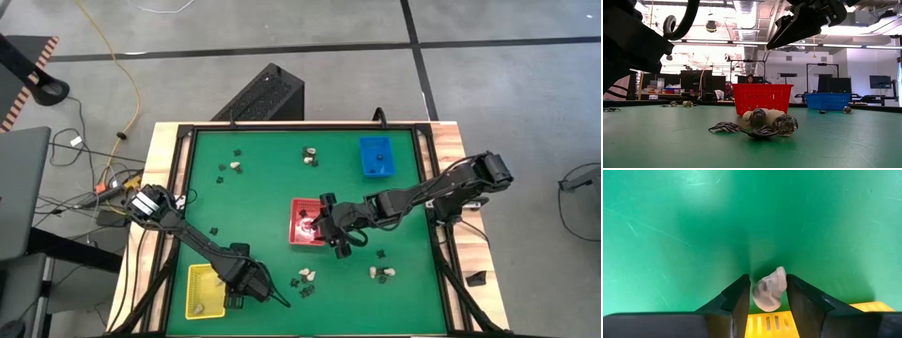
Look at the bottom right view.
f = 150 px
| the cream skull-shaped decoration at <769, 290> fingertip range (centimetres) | 1.3 |
